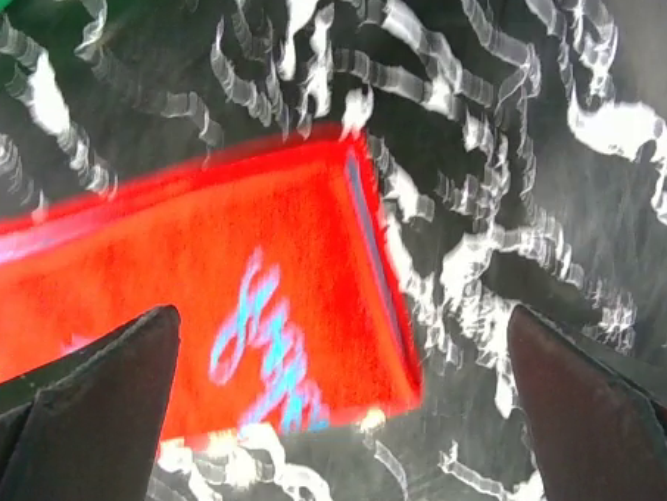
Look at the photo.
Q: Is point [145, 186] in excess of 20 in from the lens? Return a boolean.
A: False
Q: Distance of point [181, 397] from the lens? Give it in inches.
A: 11.0 in
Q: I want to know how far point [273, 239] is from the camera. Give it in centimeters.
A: 25.0 cm
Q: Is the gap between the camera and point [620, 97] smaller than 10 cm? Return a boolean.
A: False
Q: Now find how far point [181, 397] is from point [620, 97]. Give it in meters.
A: 0.232 m
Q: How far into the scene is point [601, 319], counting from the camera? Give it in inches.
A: 9.6 in
